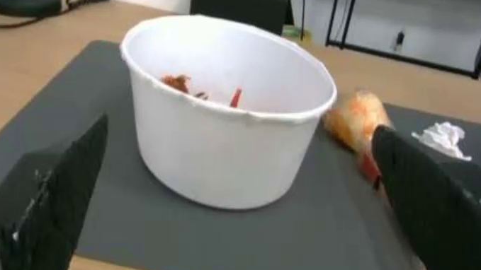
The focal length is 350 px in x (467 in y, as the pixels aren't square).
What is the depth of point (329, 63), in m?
0.76
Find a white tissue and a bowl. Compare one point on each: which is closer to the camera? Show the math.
White tissue: at (443, 136), depth ~ 47.7 cm
Bowl: at (223, 155), depth ~ 31.7 cm
Compare the depths: 31.7 < 47.7
Closer to the camera: bowl
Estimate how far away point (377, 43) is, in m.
2.95
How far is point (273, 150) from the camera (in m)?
0.32
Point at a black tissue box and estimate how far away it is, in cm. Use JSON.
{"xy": [261, 7], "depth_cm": 70.5}
